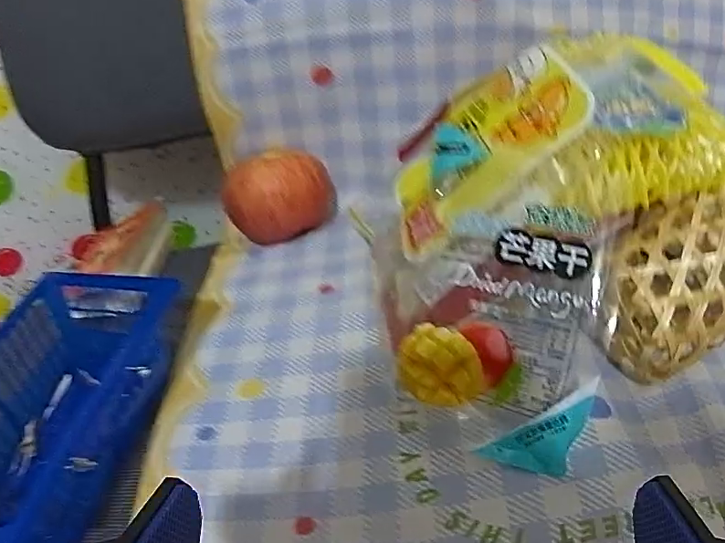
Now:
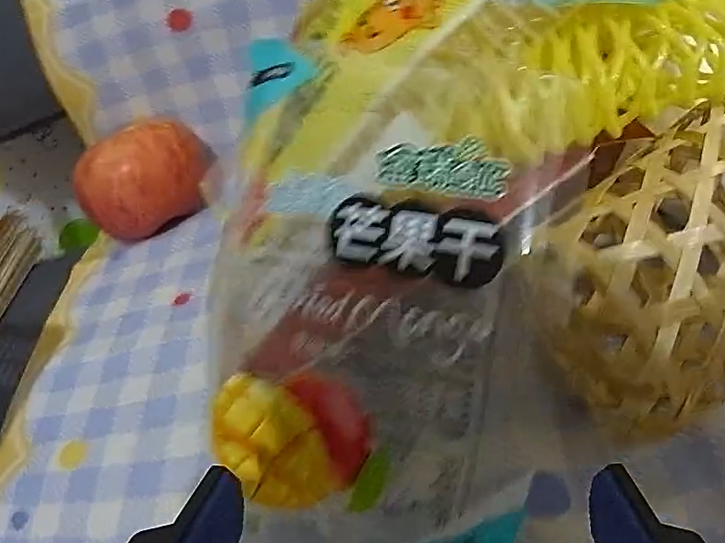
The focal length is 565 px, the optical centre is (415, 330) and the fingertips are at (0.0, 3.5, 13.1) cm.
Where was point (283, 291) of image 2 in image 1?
[459, 277]
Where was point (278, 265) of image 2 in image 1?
[453, 262]
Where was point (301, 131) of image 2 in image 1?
[465, 185]
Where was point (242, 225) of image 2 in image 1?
[404, 238]
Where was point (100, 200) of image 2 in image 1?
[253, 208]
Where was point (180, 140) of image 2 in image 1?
[317, 169]
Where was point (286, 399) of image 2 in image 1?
[458, 338]
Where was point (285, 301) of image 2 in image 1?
[459, 282]
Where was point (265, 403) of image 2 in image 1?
[443, 340]
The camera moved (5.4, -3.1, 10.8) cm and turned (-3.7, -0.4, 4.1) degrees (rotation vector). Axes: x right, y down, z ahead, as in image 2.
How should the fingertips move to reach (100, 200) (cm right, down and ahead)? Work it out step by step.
Same point in image 1: (253, 208)
Lens distortion: too large to triangulate
Depth ~ 27.4 cm
Right of the camera ~ -17.5 cm
Down from the camera ~ -7.2 cm
Offset = (right, down, depth) - fingertips = (-17.5, -7.2, 27.4) - (0.0, 3.5, 13.1) = (-17.5, -10.7, 14.3) cm
Between the fingers? no
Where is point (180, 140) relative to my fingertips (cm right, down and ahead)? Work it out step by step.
Same point in image 1: (317, 169)
Lens distortion: too large to triangulate
Depth ~ 29.3 cm
Right of the camera ~ -13.6 cm
Down from the camera ~ -11.0 cm
Offset = (right, down, depth) - fingertips = (-13.6, -11.0, 29.3) - (0.0, 3.5, 13.1) = (-13.6, -14.5, 16.2) cm
Between the fingers? no
